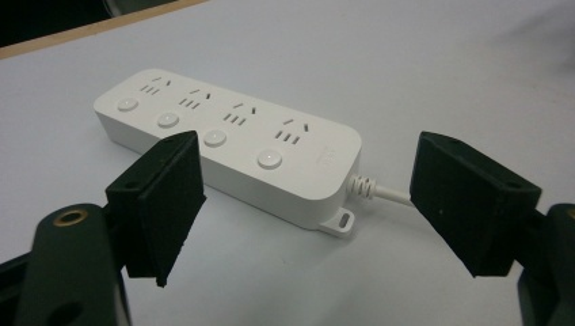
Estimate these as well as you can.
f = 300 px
depth separation pixel column 98, row 194 to pixel column 115, row 140	3.1 cm.
pixel column 181, row 215 distance to camera	8.9 cm.
measured distance pixel column 115, row 140 to the power strip at column 227, row 146	11.0 cm.
more distant of pixel column 564, row 170 / pixel column 389, row 63	Pixel column 389, row 63.
the power strip at column 227, row 146 depth estimate	19.0 cm.
pixel column 261, row 74 range from camera	30.7 cm.
